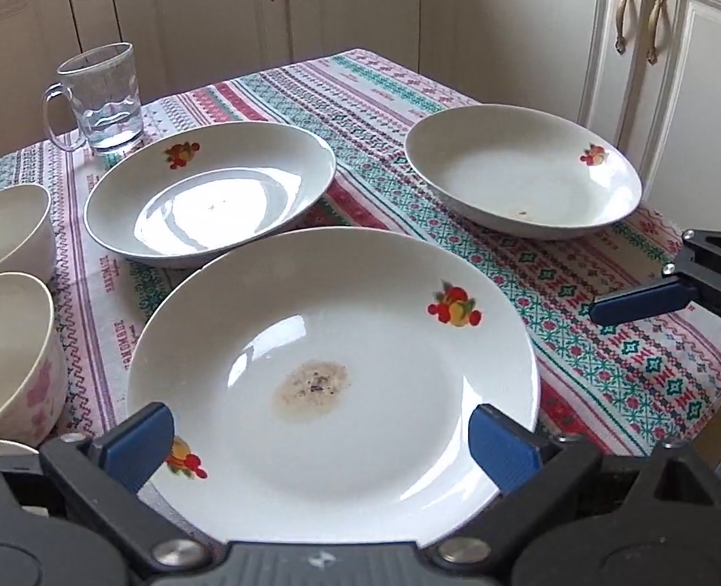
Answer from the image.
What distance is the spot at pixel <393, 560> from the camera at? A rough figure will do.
6 cm
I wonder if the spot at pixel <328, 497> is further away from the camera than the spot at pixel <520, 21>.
No
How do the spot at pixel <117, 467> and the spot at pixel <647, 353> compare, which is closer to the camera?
The spot at pixel <117, 467>
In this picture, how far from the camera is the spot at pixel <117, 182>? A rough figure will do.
34 cm
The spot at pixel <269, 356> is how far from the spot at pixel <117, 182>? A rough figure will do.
21 cm
